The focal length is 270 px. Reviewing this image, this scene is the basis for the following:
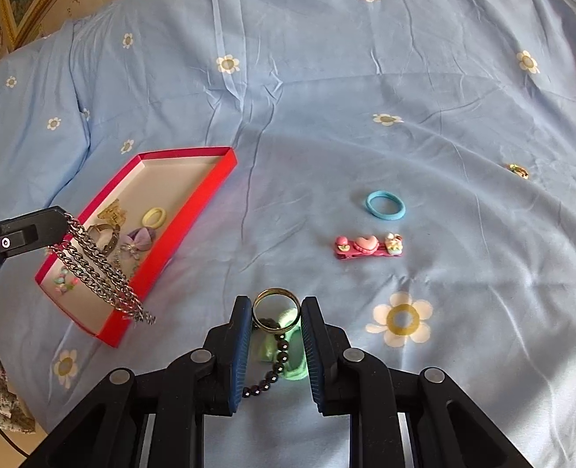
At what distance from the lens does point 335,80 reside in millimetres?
428

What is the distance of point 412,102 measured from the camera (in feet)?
1.197

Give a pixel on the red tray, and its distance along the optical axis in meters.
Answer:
(197, 200), 0.298 meters

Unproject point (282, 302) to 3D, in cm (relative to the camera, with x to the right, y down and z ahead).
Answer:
(-0.3, 4.7, 18.2)

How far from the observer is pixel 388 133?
33.6 cm

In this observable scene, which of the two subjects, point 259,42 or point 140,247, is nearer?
point 140,247

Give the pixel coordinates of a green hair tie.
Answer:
[294,355]

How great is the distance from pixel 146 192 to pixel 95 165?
389 millimetres

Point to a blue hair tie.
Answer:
[385, 205]

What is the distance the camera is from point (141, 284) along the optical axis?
9.05 inches

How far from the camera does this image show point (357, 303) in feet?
0.636

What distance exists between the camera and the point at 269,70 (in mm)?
454

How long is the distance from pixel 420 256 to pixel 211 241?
205 mm

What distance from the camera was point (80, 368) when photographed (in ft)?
0.621

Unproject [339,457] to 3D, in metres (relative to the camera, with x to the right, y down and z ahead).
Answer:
(0.030, 0.123, 0.110)

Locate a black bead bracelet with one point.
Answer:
[268,377]

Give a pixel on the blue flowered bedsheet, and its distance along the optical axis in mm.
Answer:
[356, 77], 414 mm

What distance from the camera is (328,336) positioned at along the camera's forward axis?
0.301 ft

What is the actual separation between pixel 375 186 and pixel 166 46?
1.813 ft

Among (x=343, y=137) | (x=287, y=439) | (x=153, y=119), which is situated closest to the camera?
(x=287, y=439)

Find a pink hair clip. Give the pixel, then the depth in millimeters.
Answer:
[369, 245], 219 millimeters

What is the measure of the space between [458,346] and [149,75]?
0.734 metres
